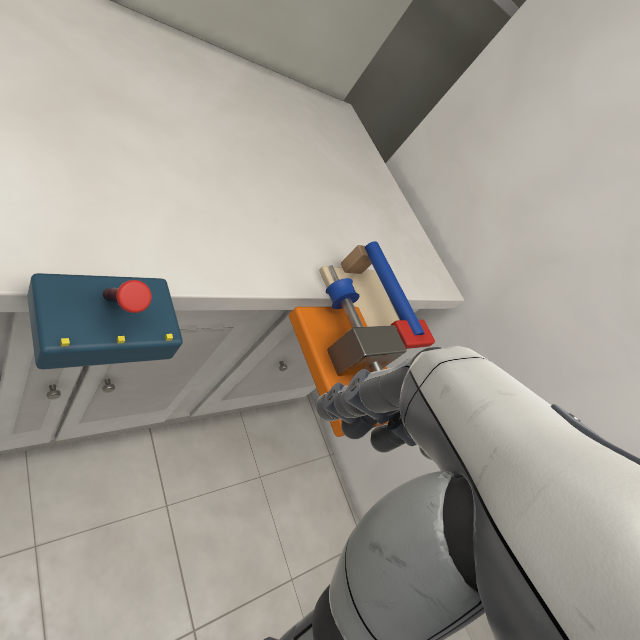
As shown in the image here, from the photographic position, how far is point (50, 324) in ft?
1.77

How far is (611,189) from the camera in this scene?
43.01 inches

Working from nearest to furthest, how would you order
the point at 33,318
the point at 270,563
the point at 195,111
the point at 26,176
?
the point at 33,318 → the point at 26,176 → the point at 195,111 → the point at 270,563

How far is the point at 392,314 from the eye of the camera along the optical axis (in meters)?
1.05

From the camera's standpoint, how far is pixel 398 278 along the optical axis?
3.902 feet

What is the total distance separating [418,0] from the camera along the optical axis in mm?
1857

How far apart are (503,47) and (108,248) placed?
127.2 centimetres

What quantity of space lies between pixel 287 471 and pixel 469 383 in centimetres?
172.2

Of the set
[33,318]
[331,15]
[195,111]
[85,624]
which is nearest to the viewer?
[33,318]

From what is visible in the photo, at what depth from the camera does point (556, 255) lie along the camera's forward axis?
1193mm

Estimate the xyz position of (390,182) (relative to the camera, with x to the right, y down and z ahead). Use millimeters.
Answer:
(245, -478, 1507)

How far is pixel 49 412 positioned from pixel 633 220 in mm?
1505

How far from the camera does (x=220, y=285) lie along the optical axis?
80.8 centimetres

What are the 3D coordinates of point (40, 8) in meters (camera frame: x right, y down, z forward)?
(-0.606, -0.675, 0.940)

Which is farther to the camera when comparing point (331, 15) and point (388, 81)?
point (388, 81)

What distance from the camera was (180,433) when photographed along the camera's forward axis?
156.0 cm

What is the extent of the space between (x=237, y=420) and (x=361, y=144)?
3.743 feet

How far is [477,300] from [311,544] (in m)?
1.07

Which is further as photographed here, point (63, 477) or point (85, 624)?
point (63, 477)

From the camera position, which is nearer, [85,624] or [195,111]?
[195,111]

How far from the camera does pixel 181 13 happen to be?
3.922 feet

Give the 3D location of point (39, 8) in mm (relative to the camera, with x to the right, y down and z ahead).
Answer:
(-607, -674, 938)

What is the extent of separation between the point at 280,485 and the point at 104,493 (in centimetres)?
62.3
